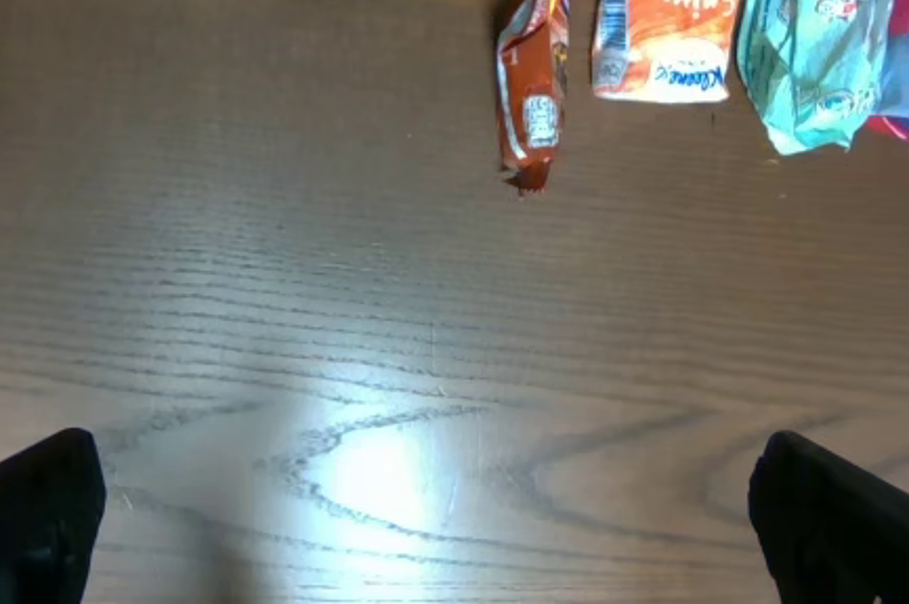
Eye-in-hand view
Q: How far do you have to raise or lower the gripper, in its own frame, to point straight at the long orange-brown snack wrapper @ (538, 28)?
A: up 27 mm
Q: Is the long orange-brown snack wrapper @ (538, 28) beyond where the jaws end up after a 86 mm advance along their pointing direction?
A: yes
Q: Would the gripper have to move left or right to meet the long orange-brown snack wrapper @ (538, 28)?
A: right
